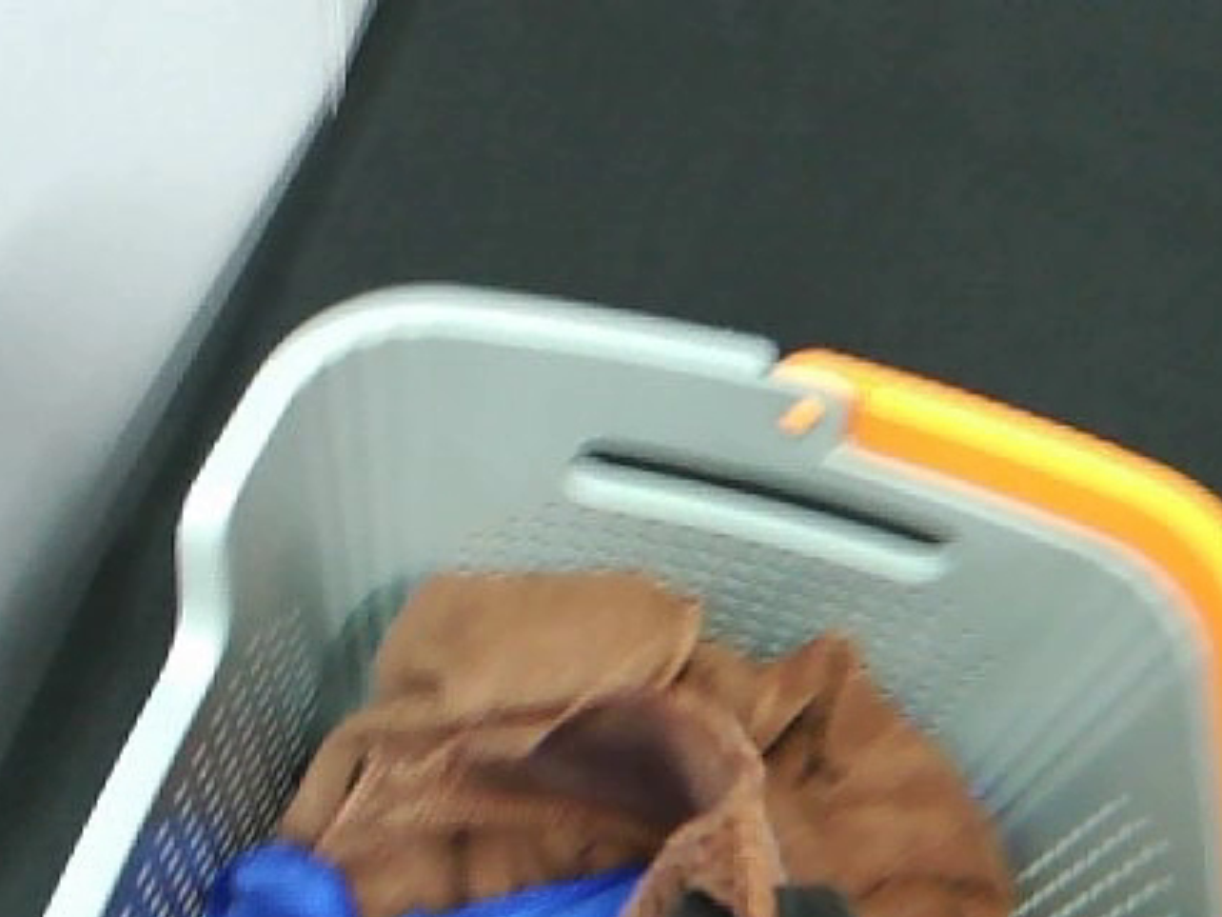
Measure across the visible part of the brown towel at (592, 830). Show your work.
Real size ≈ 21.0 cm
Edges: (301, 842), (983, 814)
Size in the image = √((983 − 301)² + (842 − 814)²) = 683 px
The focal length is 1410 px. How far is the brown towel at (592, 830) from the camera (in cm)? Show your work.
Distance from the camera = focal length × real size ÷ size in the image = 1410 × 21.0 ÷ 683 = 43.4 cm
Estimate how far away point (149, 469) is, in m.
0.528
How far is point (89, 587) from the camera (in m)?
0.502
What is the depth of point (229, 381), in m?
0.553
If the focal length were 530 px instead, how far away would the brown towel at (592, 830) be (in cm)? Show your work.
Distance from the camera = focal length × real size ÷ size in the image = 530 × 21.0 ÷ 683 = 16.3 cm
